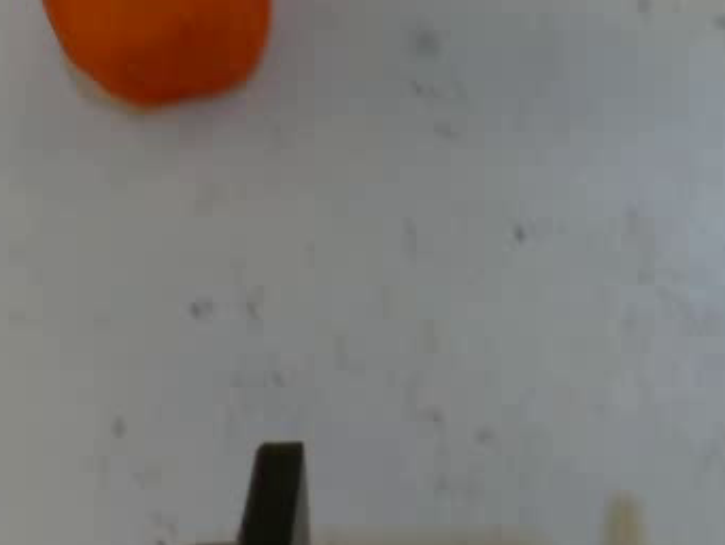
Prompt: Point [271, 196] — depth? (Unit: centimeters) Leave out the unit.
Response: 37.3

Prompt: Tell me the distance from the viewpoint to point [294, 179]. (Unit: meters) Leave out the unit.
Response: 0.372

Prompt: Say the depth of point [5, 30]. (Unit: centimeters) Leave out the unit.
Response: 39.4

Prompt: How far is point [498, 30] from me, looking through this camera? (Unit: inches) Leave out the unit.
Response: 14.4

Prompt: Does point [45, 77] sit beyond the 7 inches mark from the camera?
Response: Yes

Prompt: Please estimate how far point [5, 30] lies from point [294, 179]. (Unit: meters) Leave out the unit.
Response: 0.104

